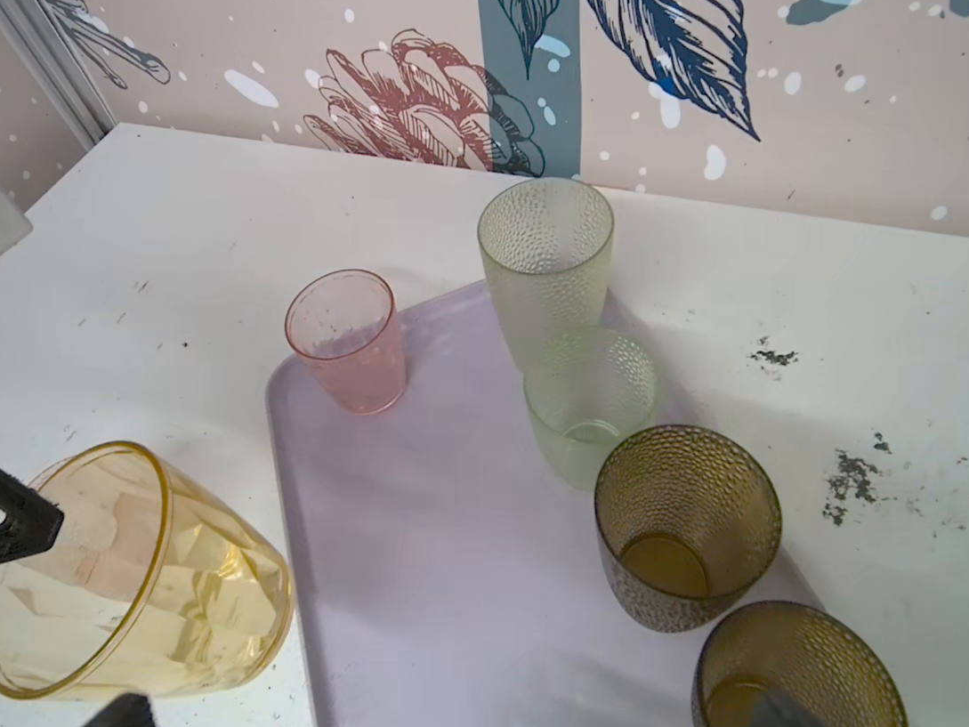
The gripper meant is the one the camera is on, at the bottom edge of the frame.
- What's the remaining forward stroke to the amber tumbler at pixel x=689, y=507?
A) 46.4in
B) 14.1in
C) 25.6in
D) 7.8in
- D
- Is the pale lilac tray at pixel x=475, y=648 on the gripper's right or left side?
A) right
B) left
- A
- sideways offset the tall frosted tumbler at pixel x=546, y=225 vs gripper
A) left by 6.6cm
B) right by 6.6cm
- B
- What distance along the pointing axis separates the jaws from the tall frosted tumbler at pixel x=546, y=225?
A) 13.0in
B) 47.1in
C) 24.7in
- A
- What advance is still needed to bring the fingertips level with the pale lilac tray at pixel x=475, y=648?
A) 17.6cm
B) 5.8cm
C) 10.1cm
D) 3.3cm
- A
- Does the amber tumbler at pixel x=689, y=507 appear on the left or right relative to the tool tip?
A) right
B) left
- A
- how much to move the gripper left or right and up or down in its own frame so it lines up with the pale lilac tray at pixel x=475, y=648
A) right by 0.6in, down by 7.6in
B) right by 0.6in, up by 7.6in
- A
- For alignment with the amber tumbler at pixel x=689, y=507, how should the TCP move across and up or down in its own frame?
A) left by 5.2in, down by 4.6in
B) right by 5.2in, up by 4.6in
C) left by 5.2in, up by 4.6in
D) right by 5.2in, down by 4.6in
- D
